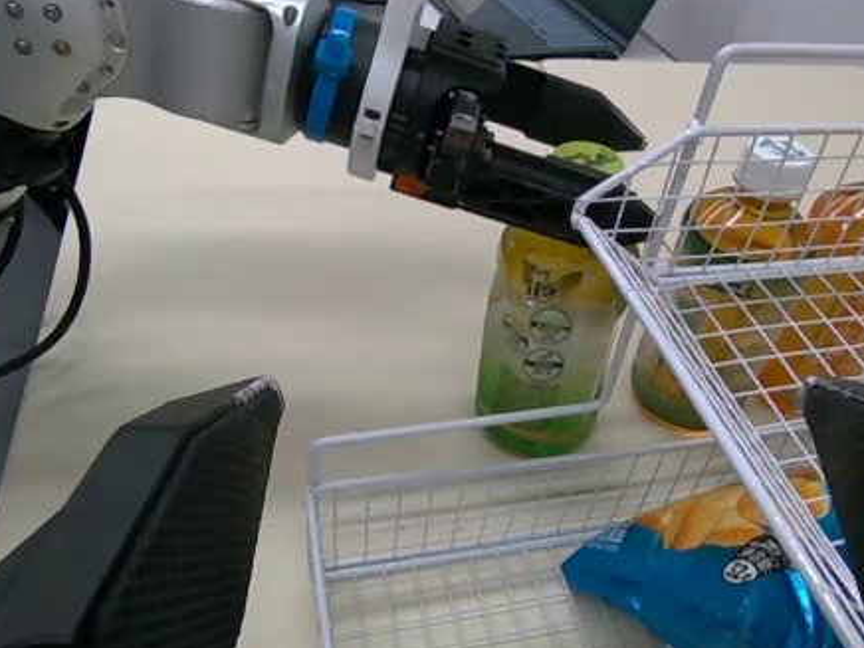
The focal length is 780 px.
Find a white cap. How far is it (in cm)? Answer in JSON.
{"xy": [775, 167], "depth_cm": 31.5}
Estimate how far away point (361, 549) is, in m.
0.323
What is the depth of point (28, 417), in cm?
35.7
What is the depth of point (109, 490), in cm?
6.7
